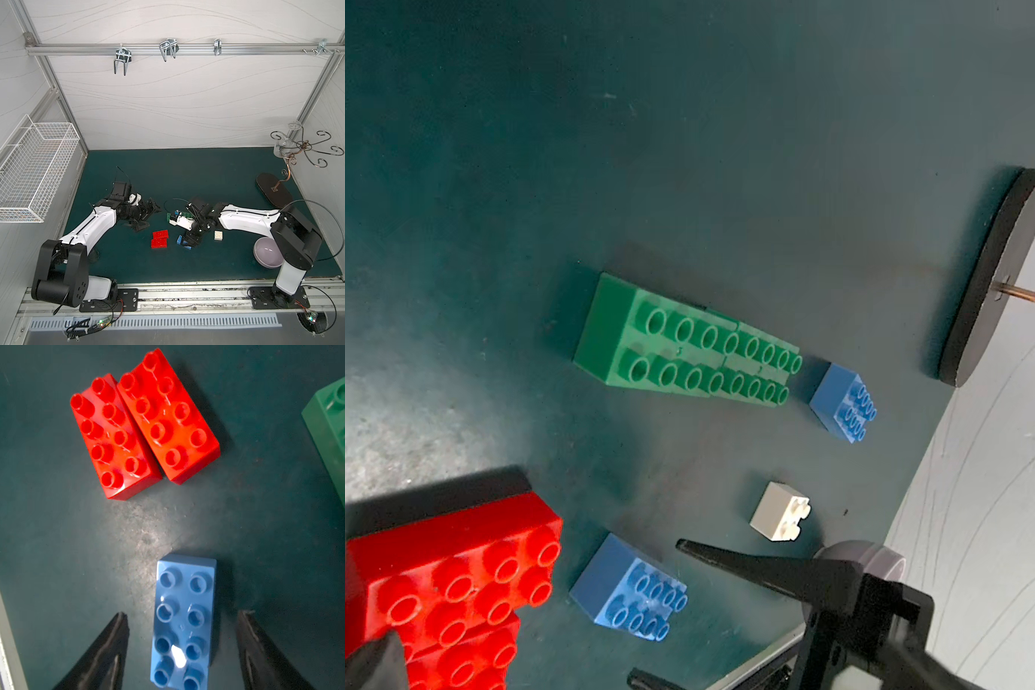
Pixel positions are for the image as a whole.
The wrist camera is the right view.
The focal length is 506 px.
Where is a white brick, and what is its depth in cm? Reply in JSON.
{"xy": [780, 510], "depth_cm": 33.3}
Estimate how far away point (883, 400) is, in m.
0.450
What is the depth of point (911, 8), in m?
0.241
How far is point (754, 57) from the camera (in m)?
0.180
